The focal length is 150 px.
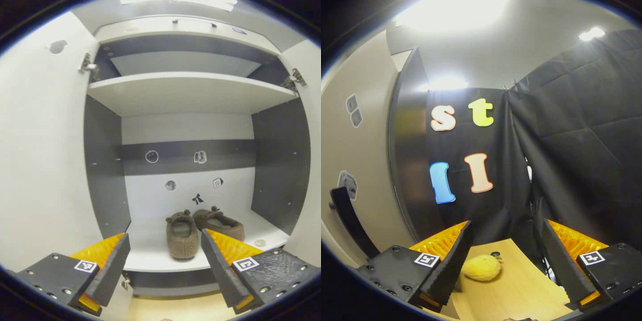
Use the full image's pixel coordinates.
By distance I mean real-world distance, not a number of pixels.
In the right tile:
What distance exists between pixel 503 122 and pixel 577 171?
0.69 metres

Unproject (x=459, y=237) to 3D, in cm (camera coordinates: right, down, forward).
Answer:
(-2.3, 7.7, 10.8)

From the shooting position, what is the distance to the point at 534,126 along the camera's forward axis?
0.78 m

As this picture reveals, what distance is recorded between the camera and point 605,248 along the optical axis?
0.05m

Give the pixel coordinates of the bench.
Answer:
(514, 285)

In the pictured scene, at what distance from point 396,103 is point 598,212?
2.853ft

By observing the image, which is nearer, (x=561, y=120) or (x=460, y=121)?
(x=561, y=120)

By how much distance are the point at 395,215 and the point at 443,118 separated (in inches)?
32.04

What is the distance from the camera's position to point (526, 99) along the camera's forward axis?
2.733 ft

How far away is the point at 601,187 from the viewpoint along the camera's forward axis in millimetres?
420

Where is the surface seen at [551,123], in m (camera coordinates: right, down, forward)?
(0.357, -0.226, 0.649)

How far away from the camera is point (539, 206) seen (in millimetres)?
842

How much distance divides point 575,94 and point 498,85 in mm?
851

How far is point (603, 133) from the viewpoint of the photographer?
385 millimetres

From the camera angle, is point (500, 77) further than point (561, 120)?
Yes

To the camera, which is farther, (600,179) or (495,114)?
(495,114)

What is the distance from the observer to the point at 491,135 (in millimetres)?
1007

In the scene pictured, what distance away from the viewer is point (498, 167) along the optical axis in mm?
998
